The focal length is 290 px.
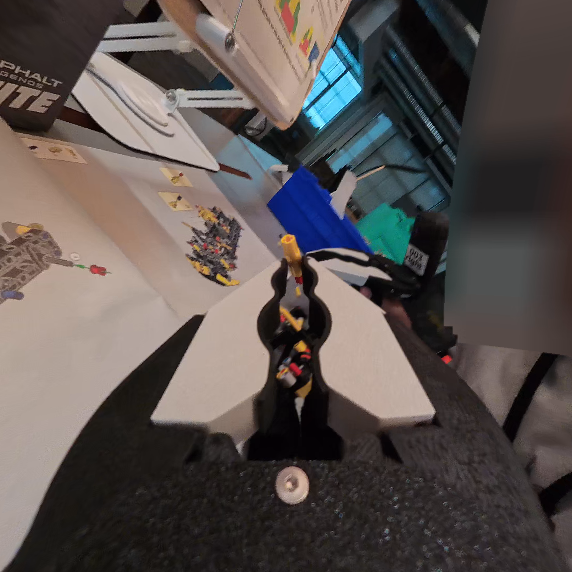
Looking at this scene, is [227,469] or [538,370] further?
[538,370]

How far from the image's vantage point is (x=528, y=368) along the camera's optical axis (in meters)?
0.308

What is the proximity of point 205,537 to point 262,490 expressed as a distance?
0.010 m

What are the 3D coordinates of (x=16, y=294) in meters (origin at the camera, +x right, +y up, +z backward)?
(-0.110, -0.003, -0.123)

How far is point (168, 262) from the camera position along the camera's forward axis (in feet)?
0.748

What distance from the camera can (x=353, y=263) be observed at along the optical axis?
1.088 ft

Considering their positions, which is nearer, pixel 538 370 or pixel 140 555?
pixel 140 555

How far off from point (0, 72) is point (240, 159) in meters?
0.511

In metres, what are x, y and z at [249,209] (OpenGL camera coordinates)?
(-0.058, 0.127, -0.478)

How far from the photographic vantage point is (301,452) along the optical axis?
186 mm

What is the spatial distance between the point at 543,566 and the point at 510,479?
0.013 meters

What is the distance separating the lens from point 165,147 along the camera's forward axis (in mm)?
354

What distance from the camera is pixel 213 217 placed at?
34.7 cm

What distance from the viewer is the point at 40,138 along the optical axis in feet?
0.658

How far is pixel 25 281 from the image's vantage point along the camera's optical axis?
0.128m

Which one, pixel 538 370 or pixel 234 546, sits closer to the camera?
pixel 234 546

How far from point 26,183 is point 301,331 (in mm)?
202

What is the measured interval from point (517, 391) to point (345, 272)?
0.233 metres

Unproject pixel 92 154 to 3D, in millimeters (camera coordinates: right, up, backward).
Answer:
(-152, 104, -234)

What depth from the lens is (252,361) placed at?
7.9 cm

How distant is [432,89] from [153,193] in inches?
237.82
